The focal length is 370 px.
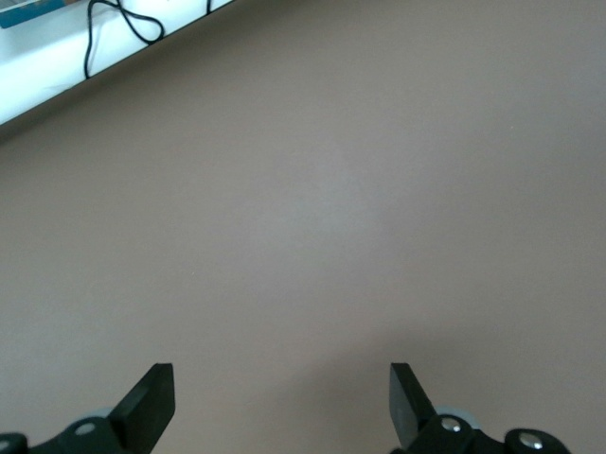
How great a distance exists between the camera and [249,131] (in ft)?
1.762

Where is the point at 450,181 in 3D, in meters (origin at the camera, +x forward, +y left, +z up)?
(0.499, -0.197, 0.068)

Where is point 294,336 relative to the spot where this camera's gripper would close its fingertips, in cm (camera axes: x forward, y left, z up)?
(33.9, 0.6, -8.2)

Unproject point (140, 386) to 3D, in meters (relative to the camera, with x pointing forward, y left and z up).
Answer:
(0.129, 0.058, -0.055)

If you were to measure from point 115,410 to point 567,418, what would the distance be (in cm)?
54.5

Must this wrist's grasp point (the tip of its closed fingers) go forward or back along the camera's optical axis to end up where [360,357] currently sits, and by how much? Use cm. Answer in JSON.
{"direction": "forward", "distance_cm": 32.7}

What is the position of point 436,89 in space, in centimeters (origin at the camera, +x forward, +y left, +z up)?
(51.2, -18.4, 19.9)

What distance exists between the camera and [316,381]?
0.495 metres

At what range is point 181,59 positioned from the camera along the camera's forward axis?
0.561 m

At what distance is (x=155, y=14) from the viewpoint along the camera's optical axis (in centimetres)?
57.6

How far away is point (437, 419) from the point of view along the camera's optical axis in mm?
108

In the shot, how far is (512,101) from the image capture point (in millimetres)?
498

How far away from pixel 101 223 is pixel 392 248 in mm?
430

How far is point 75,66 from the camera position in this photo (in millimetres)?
579

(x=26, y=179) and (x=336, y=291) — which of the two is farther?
(x=26, y=179)

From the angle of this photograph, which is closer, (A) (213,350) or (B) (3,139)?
(A) (213,350)

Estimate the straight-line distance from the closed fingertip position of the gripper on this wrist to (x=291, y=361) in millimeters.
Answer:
356

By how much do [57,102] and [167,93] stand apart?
0.606ft

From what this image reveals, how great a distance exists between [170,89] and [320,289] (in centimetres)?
37.8

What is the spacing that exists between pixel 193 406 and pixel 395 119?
492mm

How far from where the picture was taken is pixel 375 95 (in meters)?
0.521

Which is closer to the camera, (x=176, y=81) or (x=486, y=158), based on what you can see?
(x=486, y=158)

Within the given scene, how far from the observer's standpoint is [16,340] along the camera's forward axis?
1.803ft

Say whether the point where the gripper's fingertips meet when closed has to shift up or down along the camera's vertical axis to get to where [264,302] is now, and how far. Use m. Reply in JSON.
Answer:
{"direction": "down", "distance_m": 0.037}

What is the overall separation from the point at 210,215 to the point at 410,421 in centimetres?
45.6
